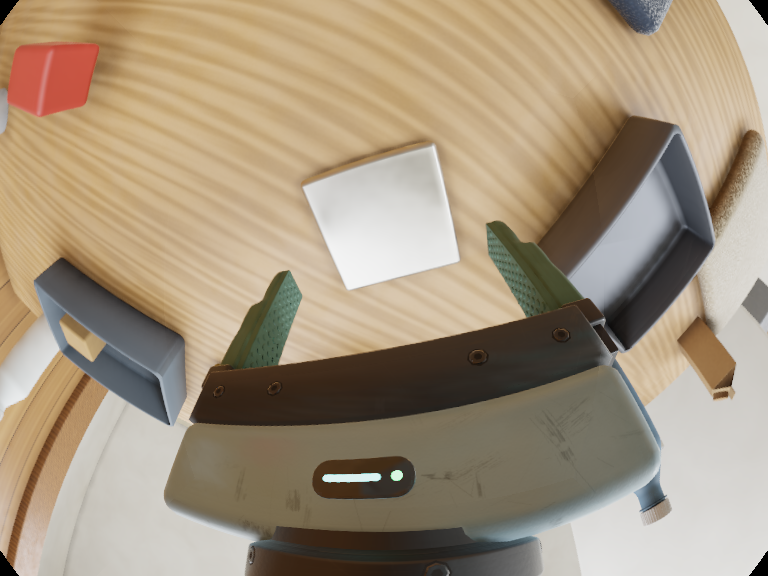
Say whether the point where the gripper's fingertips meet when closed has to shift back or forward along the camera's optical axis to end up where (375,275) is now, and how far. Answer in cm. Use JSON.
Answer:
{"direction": "forward", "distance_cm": 5.1}

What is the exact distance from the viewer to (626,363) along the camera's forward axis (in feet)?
0.975

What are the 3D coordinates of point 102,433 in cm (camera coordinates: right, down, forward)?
(-242.8, 125.5, 128.8)

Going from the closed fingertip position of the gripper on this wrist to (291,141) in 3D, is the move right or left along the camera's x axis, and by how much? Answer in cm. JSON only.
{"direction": "left", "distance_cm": 6.1}

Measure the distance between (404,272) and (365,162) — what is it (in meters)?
0.082

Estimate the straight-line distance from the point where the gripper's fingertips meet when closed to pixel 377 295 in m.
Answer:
0.075

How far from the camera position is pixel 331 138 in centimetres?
15.5

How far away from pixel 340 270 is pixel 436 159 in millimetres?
101

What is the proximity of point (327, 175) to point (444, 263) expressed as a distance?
101 mm

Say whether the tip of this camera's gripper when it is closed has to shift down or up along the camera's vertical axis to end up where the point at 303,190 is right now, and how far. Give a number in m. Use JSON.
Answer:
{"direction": "up", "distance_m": 0.048}

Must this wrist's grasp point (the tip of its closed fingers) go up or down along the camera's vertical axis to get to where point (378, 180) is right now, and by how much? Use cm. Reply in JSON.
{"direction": "up", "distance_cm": 5.1}

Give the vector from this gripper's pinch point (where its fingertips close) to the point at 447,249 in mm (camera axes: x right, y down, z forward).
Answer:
(42, -12, 39)

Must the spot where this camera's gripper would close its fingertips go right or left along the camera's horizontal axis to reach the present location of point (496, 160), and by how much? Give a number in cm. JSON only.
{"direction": "right", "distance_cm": 7.2}

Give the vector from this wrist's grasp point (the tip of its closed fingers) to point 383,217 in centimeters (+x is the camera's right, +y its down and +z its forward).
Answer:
(-0.2, -3.1, 2.6)

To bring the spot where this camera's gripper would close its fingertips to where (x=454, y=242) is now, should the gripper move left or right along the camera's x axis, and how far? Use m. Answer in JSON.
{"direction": "right", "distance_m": 0.047}

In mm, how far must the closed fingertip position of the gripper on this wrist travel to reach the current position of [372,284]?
59

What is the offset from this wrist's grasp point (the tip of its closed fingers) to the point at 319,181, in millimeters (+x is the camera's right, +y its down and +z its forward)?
(-42, -52, 12)

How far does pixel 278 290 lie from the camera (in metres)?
0.137

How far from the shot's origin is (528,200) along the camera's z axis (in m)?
0.176

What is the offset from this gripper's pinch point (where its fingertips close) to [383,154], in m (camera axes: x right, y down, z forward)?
(-0.002, -0.066, 0.004)
